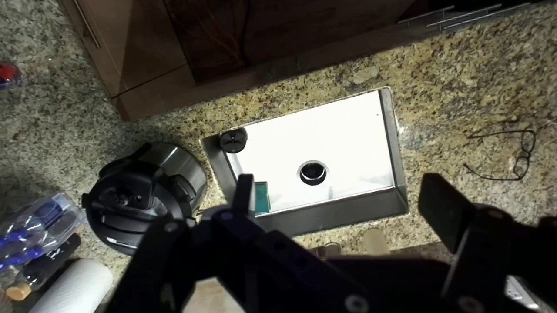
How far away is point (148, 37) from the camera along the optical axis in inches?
47.40

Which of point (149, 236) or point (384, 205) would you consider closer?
point (149, 236)

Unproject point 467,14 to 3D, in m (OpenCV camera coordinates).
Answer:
(0.506, -0.387, 0.866)

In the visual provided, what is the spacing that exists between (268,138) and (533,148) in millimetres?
731

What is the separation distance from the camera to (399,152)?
877 mm

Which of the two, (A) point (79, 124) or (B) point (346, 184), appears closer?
(A) point (79, 124)

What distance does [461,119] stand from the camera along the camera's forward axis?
81.2 centimetres

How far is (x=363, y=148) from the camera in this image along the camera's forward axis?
1035 millimetres

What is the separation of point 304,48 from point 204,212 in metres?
0.955

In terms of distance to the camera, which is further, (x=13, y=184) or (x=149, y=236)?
(x=13, y=184)

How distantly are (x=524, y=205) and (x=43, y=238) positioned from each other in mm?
1331

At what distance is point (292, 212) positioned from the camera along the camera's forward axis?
1109mm

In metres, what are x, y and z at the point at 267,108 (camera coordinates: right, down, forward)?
(-0.033, -0.127, 0.825)

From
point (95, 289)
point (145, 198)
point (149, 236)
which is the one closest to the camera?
point (149, 236)

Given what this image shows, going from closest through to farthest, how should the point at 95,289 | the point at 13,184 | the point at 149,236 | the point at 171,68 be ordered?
the point at 149,236
the point at 13,184
the point at 95,289
the point at 171,68

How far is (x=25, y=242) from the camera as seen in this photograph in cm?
84.2

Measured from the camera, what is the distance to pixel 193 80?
5.007ft

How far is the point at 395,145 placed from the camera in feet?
2.928

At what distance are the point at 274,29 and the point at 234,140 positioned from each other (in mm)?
743

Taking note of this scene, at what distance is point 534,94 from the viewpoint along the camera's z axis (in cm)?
77.7

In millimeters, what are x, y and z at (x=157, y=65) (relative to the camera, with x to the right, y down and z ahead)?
(-471, -352, 1224)

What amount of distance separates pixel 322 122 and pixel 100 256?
85.2 cm

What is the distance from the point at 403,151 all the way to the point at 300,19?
912 mm
